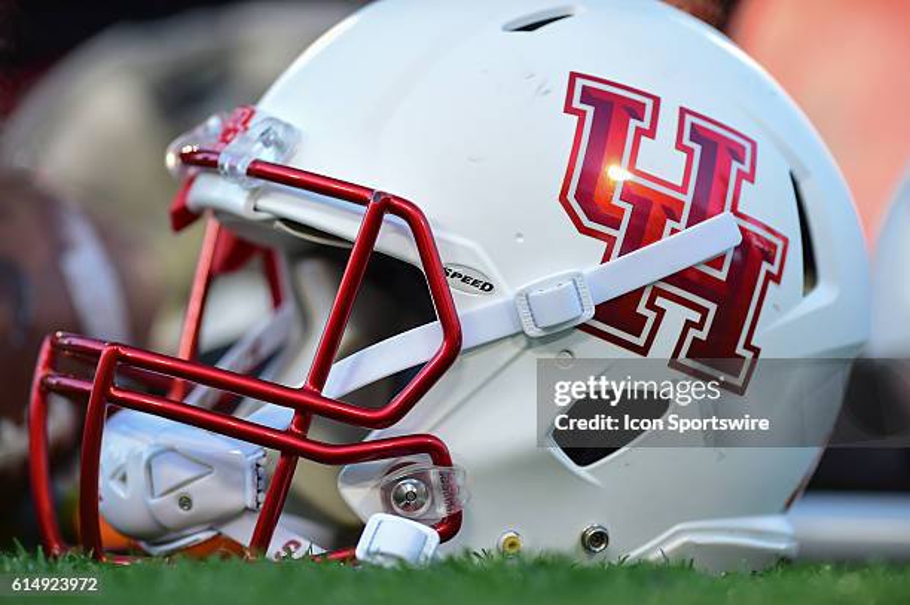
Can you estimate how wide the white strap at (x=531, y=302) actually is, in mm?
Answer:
20 millimetres
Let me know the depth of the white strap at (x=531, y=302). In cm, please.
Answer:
86.4 centimetres
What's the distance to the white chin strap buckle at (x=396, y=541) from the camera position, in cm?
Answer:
84.2 centimetres
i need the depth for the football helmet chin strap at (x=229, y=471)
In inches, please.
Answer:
34.9 inches
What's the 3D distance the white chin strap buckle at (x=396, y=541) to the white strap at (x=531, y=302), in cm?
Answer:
11.5 centimetres
